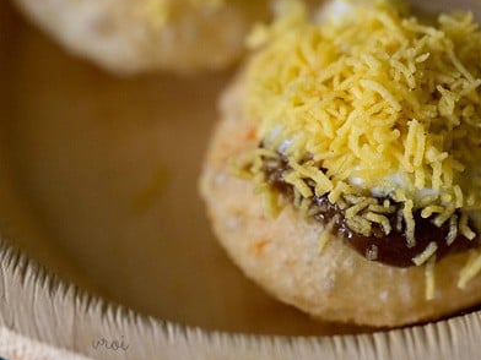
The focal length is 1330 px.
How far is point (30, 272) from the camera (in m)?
0.175
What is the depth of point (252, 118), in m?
0.201
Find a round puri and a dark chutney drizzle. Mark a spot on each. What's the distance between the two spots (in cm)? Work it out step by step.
Round puri: pixel (345, 267), depth: about 18.4 cm
Dark chutney drizzle: pixel (378, 239), depth: about 18.1 cm
Offset across the image: about 0.6 cm
Depth offset = 18.4 - 18.1 = 0.3 cm
Distance = sqrt(offset across the image^2 + depth offset^2) = sqrt(0.6^2 + 0.3^2) = 0.7 cm
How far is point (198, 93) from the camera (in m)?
0.238
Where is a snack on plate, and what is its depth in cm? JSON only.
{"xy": [388, 157], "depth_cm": 17.7}
